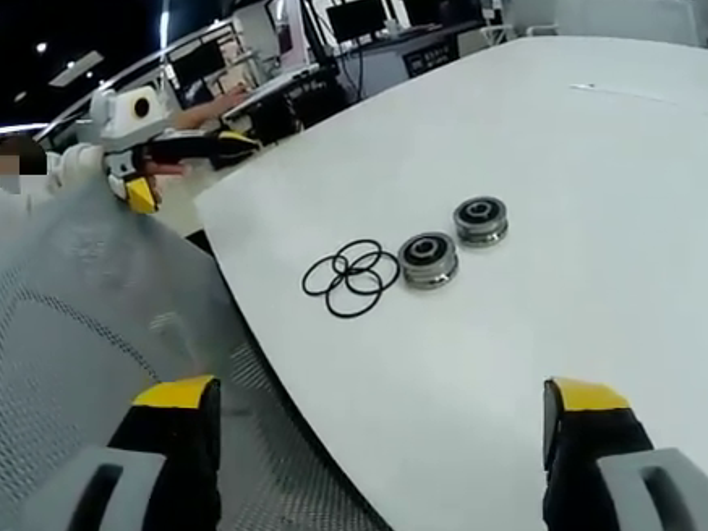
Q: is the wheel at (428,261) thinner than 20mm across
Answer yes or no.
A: no
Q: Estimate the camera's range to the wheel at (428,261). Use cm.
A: Somewhere near 22.2cm.
